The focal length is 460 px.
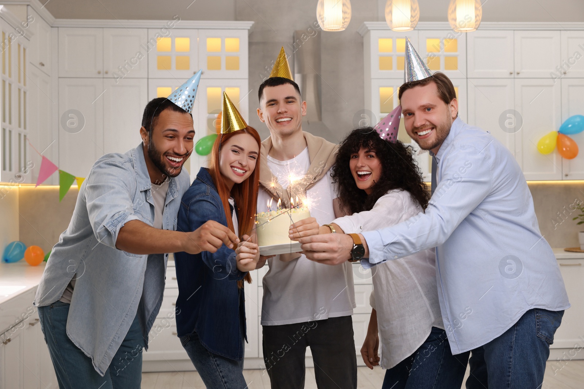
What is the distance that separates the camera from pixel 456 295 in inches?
54.1

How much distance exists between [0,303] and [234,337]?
1363mm

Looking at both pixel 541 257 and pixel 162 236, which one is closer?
pixel 162 236

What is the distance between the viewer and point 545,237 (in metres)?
4.29

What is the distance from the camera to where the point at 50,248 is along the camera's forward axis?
3.95 metres

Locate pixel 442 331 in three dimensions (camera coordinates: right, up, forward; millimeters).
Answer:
(485, -441, 1492)

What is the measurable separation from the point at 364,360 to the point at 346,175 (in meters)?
0.78

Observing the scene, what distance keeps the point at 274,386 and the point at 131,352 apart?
0.59 meters

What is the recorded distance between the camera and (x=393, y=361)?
153cm

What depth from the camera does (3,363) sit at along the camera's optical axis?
2268mm

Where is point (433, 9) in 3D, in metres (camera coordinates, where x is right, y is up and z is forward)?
(1.31, 1.72, 4.30)

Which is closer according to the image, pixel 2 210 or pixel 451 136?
pixel 451 136

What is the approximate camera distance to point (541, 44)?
394 centimetres

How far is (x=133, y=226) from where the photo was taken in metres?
1.16

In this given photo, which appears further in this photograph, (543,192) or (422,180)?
(543,192)

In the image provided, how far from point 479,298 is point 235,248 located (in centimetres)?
72

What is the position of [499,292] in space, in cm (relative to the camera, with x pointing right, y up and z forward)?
(59, -28, 132)

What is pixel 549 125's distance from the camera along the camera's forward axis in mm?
3918

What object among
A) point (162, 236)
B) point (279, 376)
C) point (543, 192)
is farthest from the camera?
point (543, 192)

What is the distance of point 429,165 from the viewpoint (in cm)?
397

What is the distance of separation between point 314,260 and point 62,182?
301 centimetres

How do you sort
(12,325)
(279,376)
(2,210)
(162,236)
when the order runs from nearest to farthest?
(162,236), (279,376), (12,325), (2,210)

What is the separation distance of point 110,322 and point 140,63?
9.33 ft
